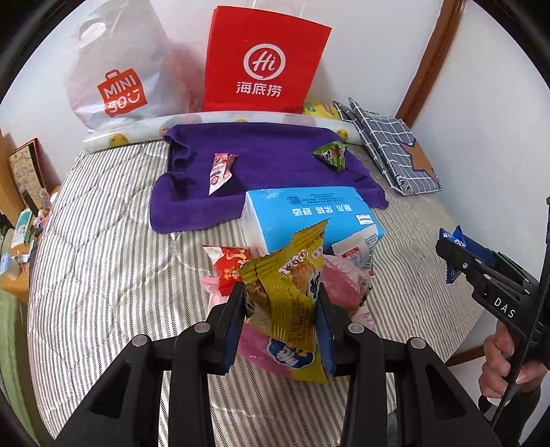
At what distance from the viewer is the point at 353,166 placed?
370 millimetres

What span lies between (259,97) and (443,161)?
62.2 centimetres

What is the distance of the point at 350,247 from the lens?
0.214 meters

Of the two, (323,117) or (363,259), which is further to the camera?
(323,117)

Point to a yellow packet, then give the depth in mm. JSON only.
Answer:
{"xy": [292, 296], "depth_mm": 99}

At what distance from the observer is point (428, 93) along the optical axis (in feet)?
1.628

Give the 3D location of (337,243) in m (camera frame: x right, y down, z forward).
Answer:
(0.060, 0.010, 0.212)

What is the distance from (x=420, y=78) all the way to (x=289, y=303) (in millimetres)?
854

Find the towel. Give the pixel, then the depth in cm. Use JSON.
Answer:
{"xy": [272, 162], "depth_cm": 35.6}

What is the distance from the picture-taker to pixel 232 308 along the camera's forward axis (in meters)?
0.088

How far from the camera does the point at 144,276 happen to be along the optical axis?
0.642ft

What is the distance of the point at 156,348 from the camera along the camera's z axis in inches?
2.47

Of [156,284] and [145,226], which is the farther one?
[145,226]

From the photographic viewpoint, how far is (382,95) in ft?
1.820

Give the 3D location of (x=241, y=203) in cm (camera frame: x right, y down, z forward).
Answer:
(-4.5, -3.6, 24.7)

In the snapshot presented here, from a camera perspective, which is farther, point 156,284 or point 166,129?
point 166,129

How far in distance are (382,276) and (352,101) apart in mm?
448

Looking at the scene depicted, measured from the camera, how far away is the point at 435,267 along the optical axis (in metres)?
0.310

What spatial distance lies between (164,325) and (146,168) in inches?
9.95
